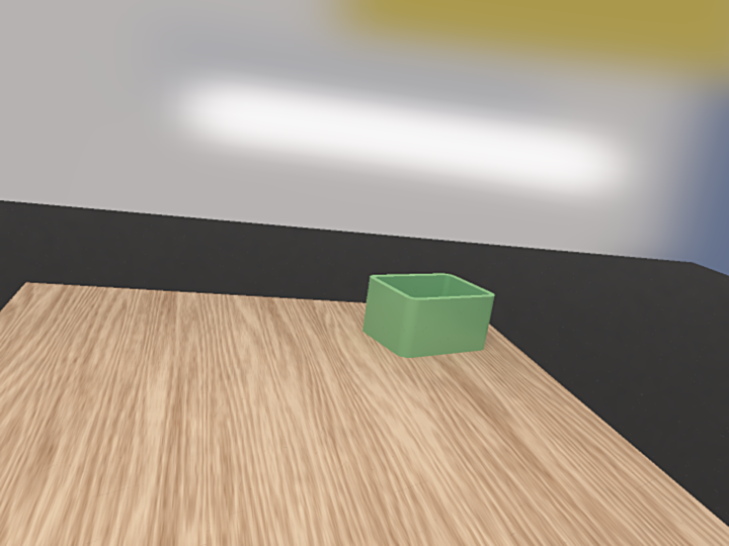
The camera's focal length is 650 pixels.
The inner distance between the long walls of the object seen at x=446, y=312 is 10.3 cm.
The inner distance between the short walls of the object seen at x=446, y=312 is 14.4 cm.
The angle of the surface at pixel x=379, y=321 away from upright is 0 degrees.
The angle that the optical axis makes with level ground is 14 degrees.
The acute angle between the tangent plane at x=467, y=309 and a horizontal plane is 90 degrees.
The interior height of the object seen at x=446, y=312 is 7.7 cm.
